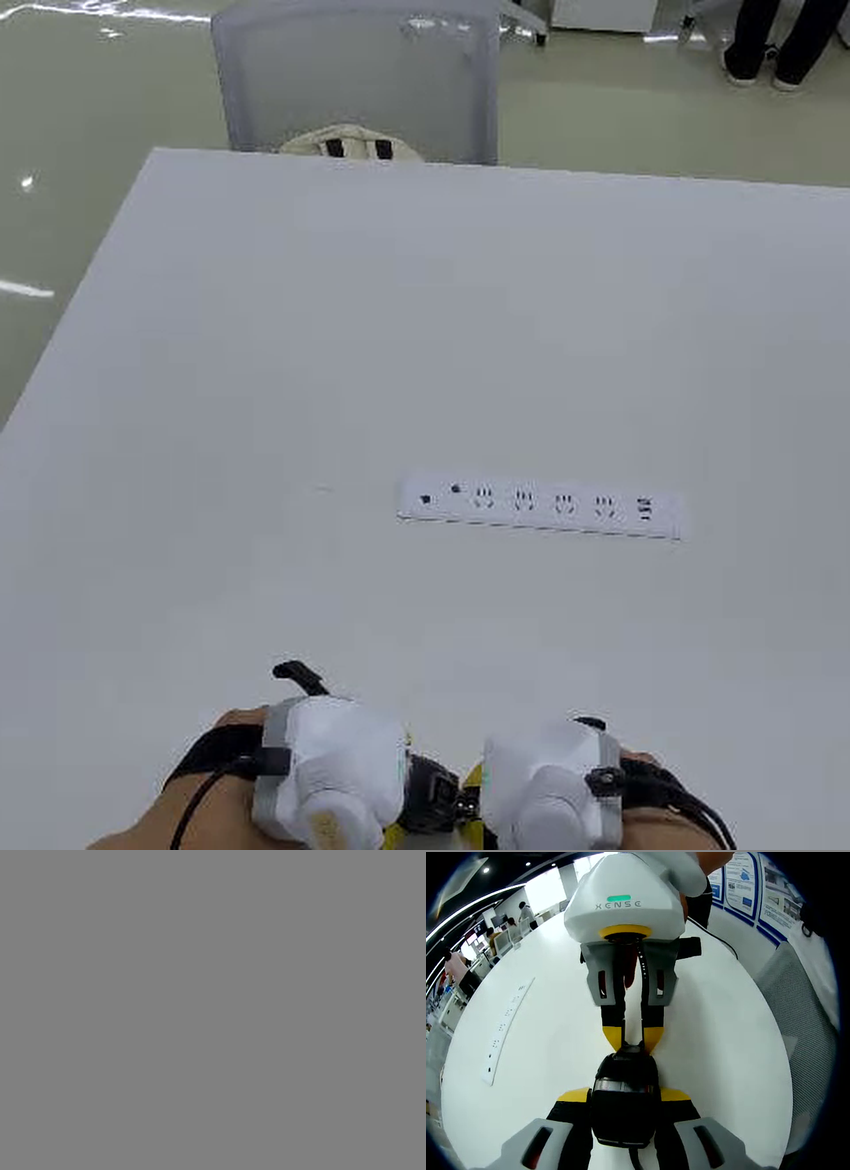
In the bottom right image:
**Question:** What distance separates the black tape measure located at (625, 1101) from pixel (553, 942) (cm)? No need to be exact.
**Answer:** Approximately 64 cm

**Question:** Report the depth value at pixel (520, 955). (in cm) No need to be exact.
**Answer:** Approximately 50 cm

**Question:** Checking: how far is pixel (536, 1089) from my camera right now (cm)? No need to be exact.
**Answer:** Approximately 16 cm

